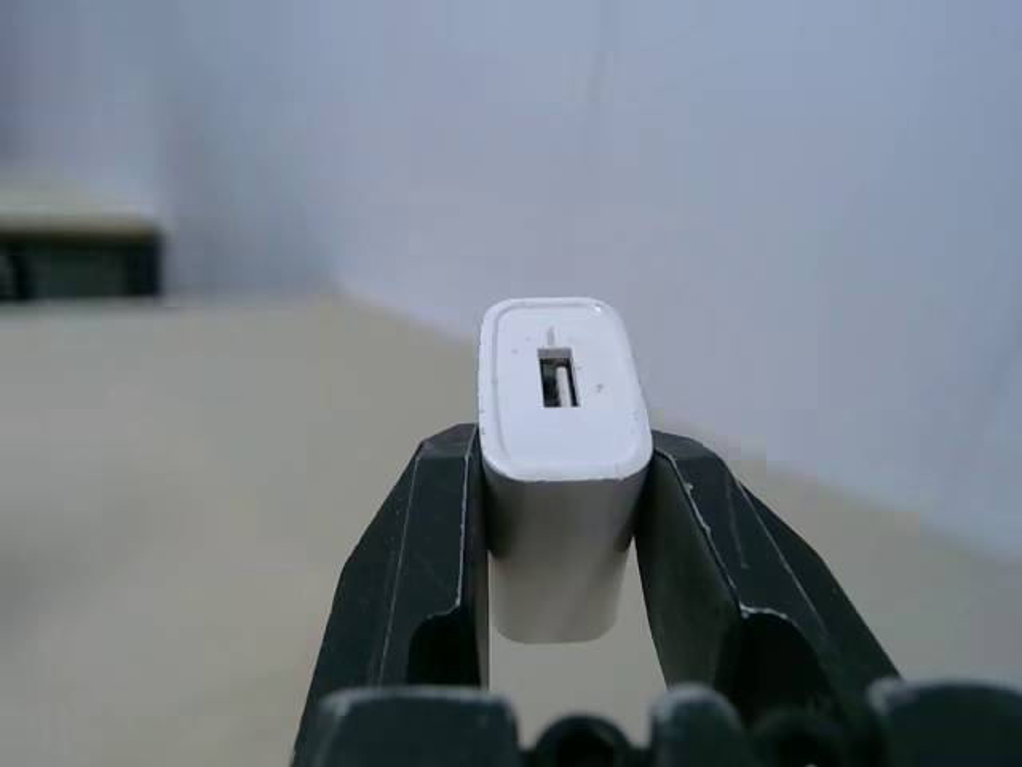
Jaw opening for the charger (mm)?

Something like 20 millimetres.

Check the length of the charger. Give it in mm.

57 millimetres or so.

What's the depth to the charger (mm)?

Around 81 millimetres.

